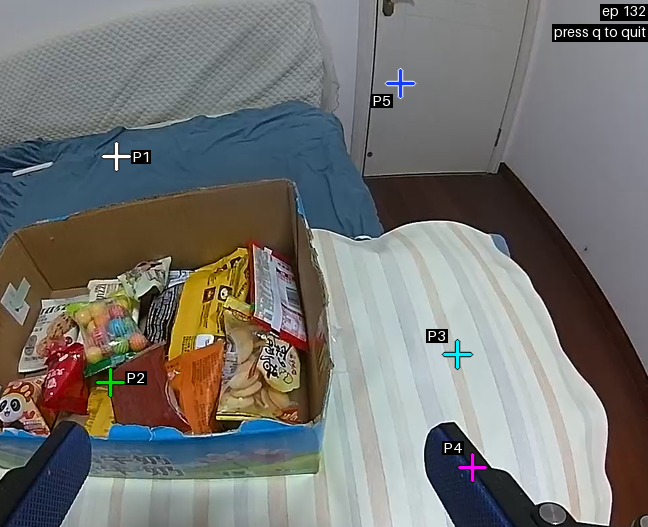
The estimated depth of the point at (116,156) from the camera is 127.3 cm.
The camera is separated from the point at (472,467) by 8.2 cm.
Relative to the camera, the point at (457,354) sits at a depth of 39.5 cm.
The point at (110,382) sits 33.7 cm from the camera.
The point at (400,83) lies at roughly 144.1 cm from the camera.
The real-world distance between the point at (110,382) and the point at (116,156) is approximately 118.1 cm.
